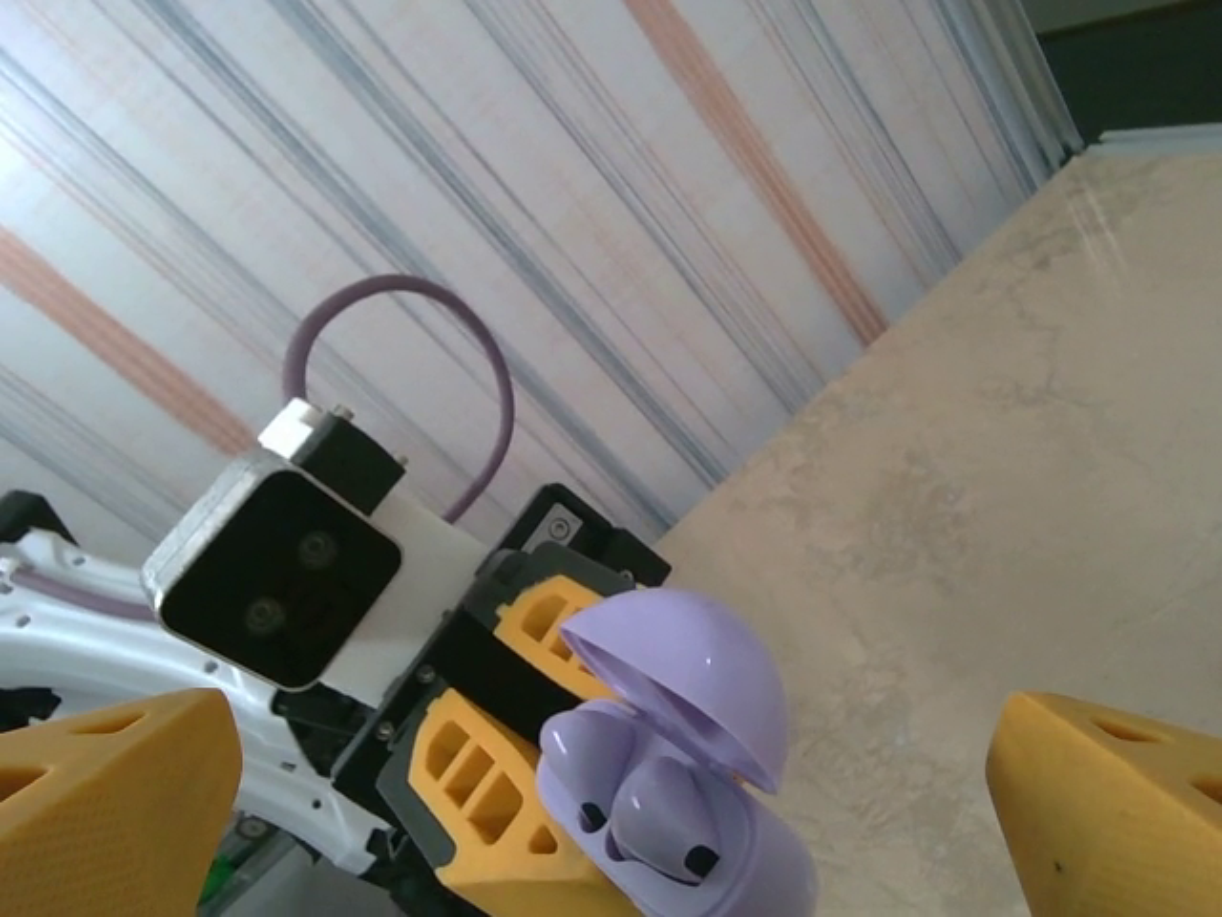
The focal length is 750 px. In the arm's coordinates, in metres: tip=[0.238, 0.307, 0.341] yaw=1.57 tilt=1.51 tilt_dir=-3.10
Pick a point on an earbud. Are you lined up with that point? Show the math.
Earbud: at (663, 826)
Spot straight below the gripper: (669, 774)
Offset right in the picture ≈ -0.002 m
Offset up in the picture ≈ -0.005 m
Picture right, in the arm's axes = (cos(yaw), sin(yaw)) = (cos(1.57), sin(1.57)) = (0.001, 1.000)
Picture up, in the arm's axes = (-sin(yaw), cos(yaw)) = (-1.000, 0.001)
Move = offset right × picture right + offset up × picture up = -0.002 × (0.001, 1.000) + (-0.005) × (-1.000, 0.001) = (0.005, -0.002) m
Goal = tip + move = (0.238, 0.307) + (0.005, -0.002) = (0.243, 0.305) m
Length of the move = √(0.005² + (-0.002)²) = 0.005 m
Lined up (within 0.02 m)? 0.005 < 0.02, so yes
